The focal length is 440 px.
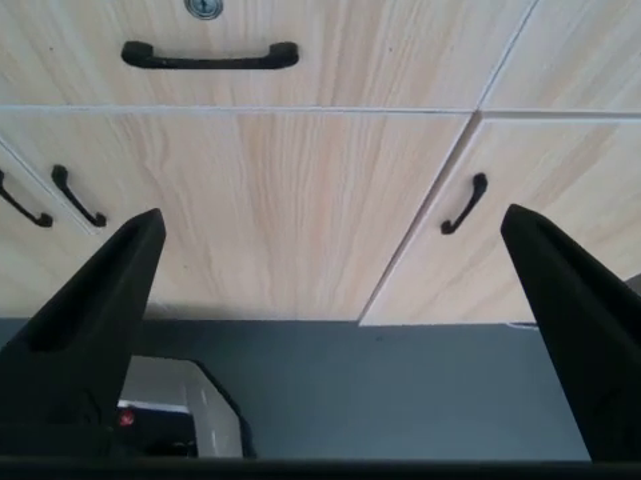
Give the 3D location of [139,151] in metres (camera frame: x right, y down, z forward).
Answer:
(-0.178, -0.088, 0.421)

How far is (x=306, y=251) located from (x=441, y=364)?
24.27 inches

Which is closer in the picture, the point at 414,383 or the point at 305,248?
the point at 305,248

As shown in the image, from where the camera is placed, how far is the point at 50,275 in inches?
28.99

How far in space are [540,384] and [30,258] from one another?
1.163 metres

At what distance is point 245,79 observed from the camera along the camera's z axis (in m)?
0.341

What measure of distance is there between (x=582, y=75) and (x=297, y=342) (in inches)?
34.14

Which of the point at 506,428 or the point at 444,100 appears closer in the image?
the point at 444,100

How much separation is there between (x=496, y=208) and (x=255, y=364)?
27.86 inches

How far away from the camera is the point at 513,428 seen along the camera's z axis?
1072 mm

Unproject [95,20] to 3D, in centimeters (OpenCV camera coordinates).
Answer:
(-15.1, -14.7, 28.4)

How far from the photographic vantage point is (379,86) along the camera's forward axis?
36.4 cm

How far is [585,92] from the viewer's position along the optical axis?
1.299ft

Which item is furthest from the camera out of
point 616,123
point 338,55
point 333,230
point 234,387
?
point 234,387

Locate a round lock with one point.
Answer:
(199, 10)

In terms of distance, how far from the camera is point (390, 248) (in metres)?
0.696

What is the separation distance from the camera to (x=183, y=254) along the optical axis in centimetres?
67.0

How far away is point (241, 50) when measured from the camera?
1.034ft
